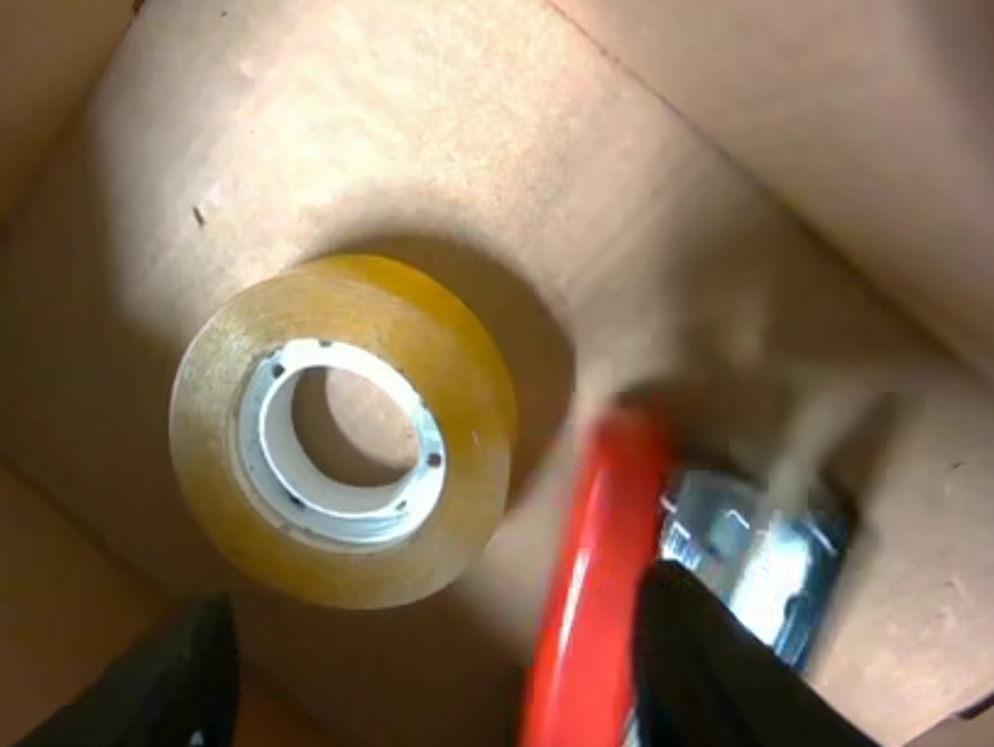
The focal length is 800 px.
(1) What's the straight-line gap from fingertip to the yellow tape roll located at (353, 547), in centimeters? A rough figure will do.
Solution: 4 centimeters from the fingertips.
